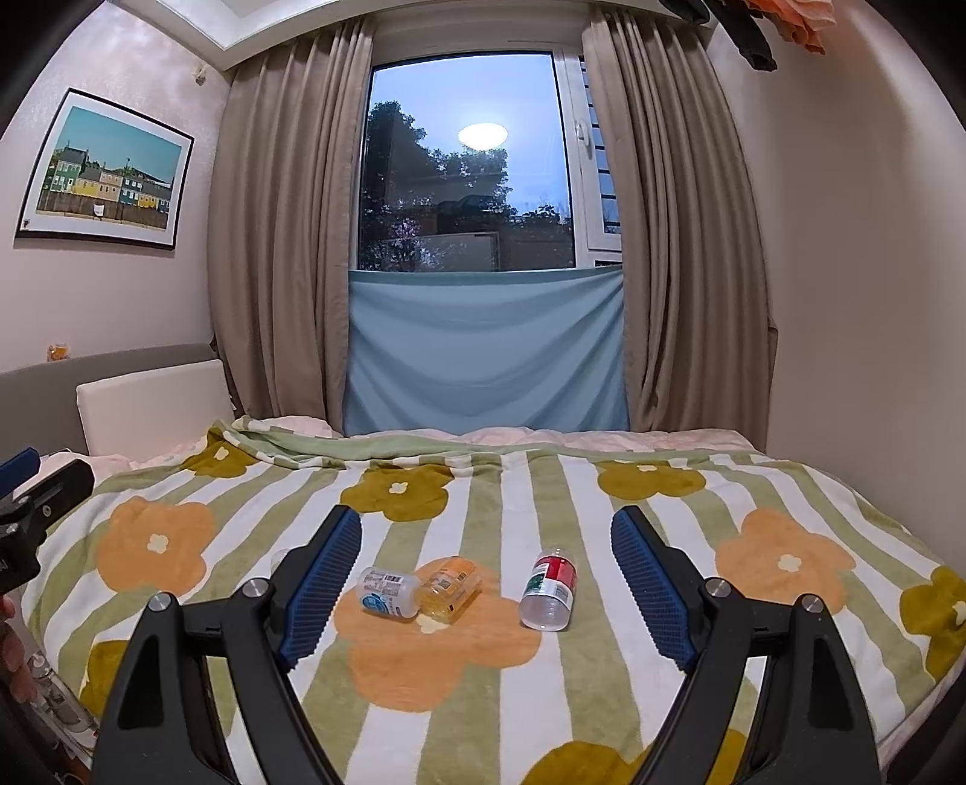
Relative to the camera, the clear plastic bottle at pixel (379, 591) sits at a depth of 429 millimetres.
